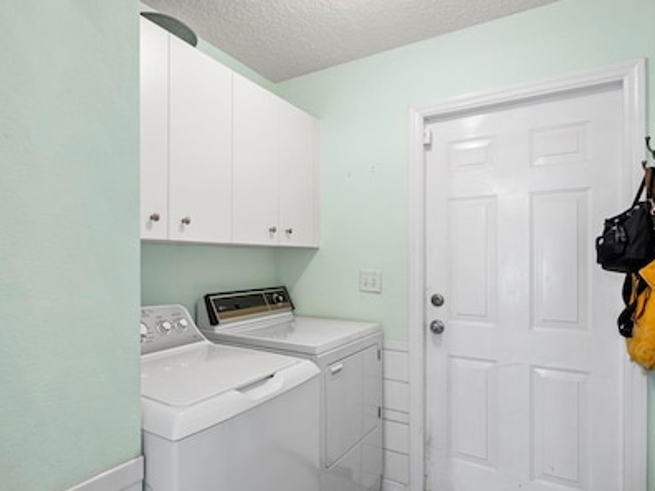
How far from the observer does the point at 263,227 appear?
79.5 inches

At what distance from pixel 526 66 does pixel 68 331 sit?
2.24 metres

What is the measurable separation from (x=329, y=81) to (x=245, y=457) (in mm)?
2160

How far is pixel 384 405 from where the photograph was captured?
89.5 inches

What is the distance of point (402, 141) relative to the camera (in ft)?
7.68

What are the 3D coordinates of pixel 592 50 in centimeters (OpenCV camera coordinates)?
(109, -82, 207)

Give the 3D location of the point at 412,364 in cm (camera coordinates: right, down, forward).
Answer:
(41, 63, 223)

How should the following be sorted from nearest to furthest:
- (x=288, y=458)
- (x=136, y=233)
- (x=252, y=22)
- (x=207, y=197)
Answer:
(x=136, y=233), (x=288, y=458), (x=207, y=197), (x=252, y=22)

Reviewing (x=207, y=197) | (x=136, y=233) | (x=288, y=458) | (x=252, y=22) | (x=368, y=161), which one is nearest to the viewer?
(x=136, y=233)

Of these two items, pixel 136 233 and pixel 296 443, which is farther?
pixel 296 443

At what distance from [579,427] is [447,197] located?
120 centimetres

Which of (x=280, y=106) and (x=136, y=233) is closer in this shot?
(x=136, y=233)

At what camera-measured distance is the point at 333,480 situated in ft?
5.71

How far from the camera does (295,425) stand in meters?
1.22

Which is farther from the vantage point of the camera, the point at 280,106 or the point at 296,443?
the point at 280,106

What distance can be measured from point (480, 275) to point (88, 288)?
6.26ft

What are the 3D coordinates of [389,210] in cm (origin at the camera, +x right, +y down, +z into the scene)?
(30, -18, 235)

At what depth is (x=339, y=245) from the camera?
2.46m

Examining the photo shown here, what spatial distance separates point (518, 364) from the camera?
2136 mm

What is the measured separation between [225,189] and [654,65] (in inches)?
70.8

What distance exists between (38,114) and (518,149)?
2.07 metres

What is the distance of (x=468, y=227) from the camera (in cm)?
224

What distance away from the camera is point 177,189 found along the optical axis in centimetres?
150
